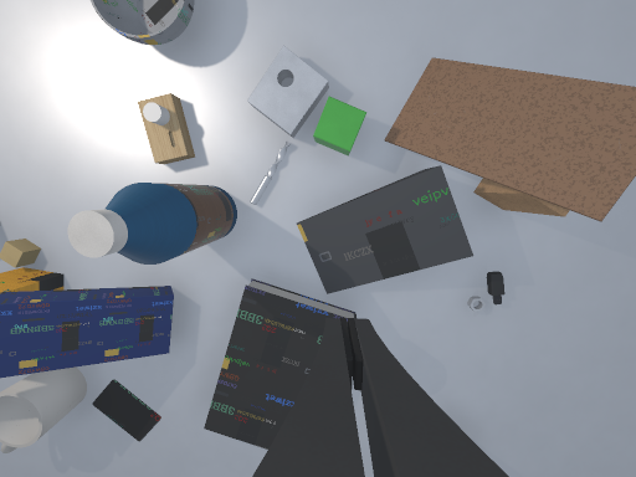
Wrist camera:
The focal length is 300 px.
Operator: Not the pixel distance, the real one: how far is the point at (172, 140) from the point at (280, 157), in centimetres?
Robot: 12
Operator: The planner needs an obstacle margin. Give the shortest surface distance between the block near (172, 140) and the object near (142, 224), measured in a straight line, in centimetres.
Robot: 3
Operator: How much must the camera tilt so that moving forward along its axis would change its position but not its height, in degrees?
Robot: 81
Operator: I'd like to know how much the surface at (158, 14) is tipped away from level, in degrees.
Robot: 0
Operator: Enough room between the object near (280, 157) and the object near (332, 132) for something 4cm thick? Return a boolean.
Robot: false
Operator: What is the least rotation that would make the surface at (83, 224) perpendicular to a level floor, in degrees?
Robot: 90
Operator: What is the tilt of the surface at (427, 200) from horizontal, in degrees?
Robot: 19
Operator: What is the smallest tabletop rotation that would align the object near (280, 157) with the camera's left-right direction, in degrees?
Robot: 58
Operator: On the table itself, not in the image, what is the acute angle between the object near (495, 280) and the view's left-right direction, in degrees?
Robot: 80
